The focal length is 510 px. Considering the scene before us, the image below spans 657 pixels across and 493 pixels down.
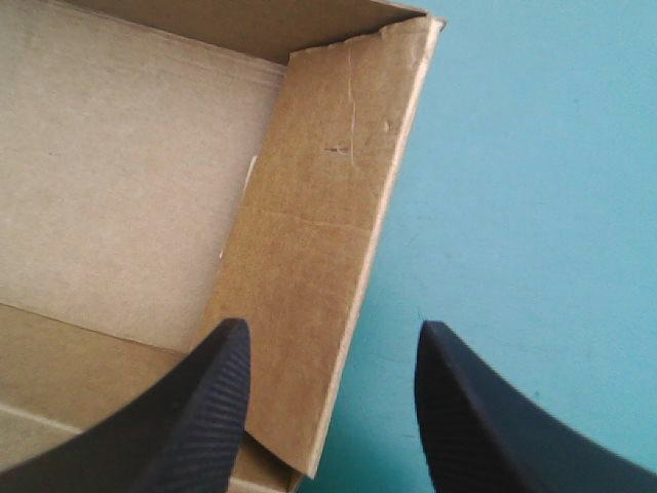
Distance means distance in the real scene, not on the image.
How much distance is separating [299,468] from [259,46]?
21.3 cm

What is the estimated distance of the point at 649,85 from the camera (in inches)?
11.79

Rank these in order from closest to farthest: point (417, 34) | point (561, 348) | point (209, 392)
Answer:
point (209, 392) → point (417, 34) → point (561, 348)

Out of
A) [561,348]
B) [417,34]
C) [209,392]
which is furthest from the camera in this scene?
[561,348]

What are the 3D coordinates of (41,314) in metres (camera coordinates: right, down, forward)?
(-0.160, 0.052, 0.287)

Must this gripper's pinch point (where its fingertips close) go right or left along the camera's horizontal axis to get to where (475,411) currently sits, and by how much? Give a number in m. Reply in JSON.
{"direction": "right", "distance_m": 0.022}

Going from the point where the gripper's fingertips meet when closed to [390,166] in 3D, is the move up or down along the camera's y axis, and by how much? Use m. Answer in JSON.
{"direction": "up", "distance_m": 0.053}

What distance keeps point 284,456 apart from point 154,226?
161mm

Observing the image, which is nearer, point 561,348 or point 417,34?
point 417,34

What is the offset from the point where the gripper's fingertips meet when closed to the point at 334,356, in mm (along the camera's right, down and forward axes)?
(1, 14, 54)

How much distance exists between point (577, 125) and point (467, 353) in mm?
243

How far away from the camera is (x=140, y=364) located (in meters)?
0.25

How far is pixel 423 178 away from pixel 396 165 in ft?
0.38

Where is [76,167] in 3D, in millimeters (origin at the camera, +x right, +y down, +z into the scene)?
(-145, -32, 296)

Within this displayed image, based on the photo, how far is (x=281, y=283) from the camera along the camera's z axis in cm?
21.7

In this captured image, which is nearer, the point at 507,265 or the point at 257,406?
the point at 257,406

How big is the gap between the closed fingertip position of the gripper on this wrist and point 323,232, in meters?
0.09

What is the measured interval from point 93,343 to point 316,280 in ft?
0.46

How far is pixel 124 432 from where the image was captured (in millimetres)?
73

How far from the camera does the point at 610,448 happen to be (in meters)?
0.28

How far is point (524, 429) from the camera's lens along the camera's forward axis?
76 millimetres

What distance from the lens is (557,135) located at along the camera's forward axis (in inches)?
11.70

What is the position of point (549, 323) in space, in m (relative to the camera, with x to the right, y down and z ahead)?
(0.124, 0.056, 0.285)

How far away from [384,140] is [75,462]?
15.2 centimetres

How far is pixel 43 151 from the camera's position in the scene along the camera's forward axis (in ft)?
0.97

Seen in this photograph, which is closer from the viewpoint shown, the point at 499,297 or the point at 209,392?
the point at 209,392

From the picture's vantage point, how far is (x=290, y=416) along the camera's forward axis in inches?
7.29
